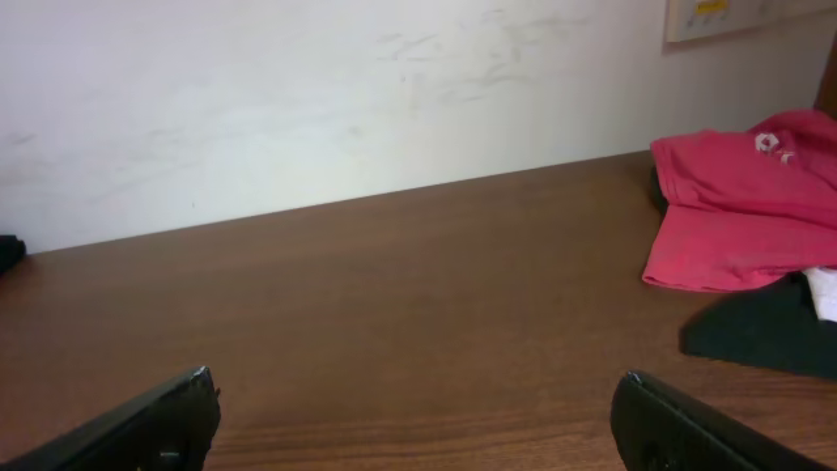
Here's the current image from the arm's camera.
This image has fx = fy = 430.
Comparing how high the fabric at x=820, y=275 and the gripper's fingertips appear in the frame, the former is higher.
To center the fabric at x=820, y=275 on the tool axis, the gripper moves 29.7cm to the right and 8.5cm down.
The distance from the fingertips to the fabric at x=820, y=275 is 36.8cm.
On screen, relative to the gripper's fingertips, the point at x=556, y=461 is lower.
